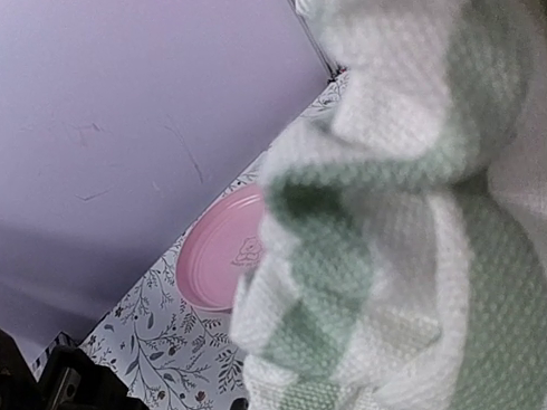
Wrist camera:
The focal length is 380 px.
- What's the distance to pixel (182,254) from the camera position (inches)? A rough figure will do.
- I'd estimate 19 inches.
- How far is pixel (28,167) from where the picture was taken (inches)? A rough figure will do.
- Close to 19 inches.
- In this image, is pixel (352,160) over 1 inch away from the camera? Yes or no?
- yes
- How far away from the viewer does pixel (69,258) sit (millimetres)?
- About 550 millimetres.
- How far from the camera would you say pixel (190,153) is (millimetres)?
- The depth is 635 millimetres.
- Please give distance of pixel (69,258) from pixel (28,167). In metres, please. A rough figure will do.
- Estimated: 0.16 metres.
